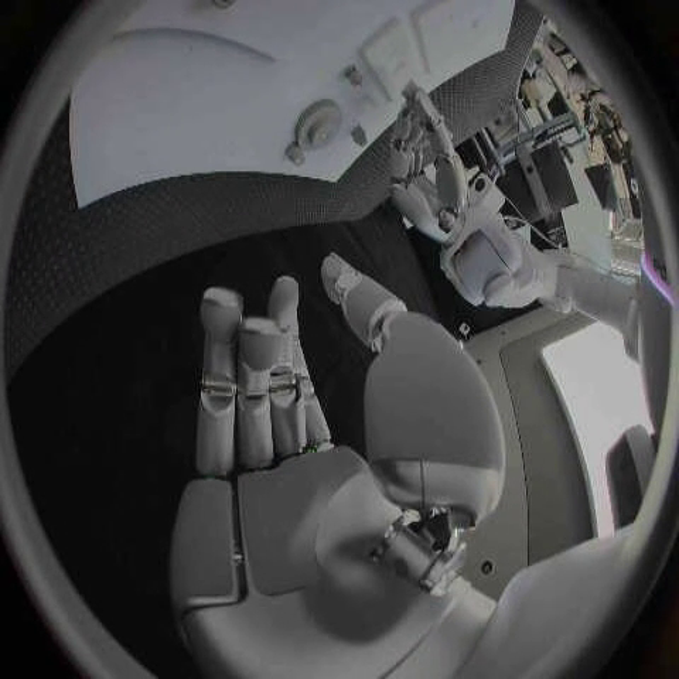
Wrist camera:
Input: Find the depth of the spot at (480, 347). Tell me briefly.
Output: 2240 mm or so.
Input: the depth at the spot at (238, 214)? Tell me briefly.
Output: Maybe 248 mm.
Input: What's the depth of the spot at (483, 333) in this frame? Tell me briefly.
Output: Somewhere near 2411 mm.
